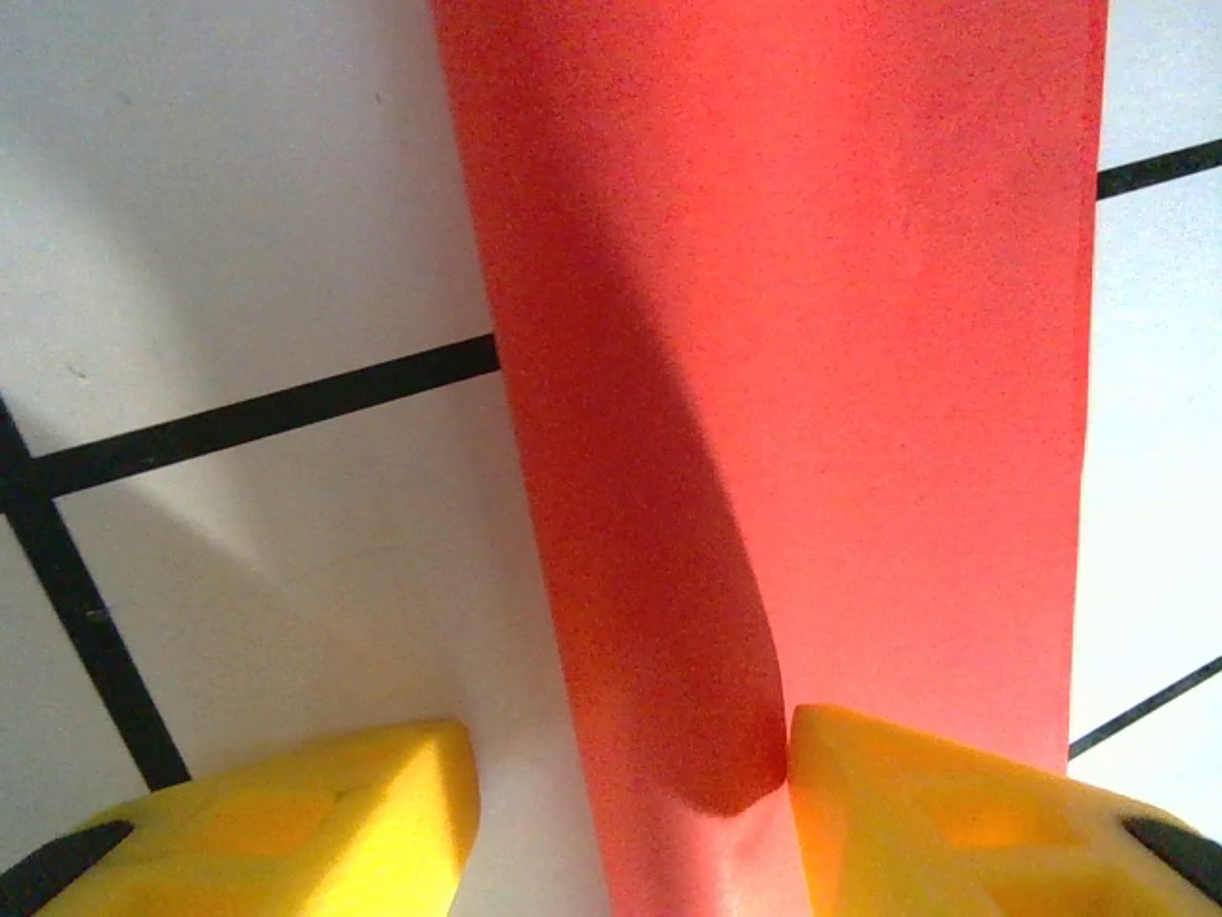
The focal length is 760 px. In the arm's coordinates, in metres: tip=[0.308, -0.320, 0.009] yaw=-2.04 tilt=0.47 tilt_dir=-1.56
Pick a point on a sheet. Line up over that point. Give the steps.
Sheet: at (802, 383)
Spot straight below the gripper: (615, 733)
Error right in the image ≈ 0.024 m
Error up in the image ≈ 0.043 m
Image right, in the arm's axes = (cos(yaw), sin(yaw)) = (cos(-2.04), sin(-2.04)) = (-0.452, -0.892)
Image up, in the arm's axes = (-sin(yaw), cos(yaw)) = (0.892, -0.452)
Move = error right × image right + error up × image up = 0.024 × (-0.452, -0.892) + 0.043 × (0.892, -0.452) = (0.028, -0.041) m
Target = tip + move = (0.308, -0.320) + (0.028, -0.041) = (0.336, -0.361) m
Length of the move = √(0.028² + (-0.041)²) = 0.050 m
Lined up already (within 0.02 m)? 0.050 ≥ 0.02, so no
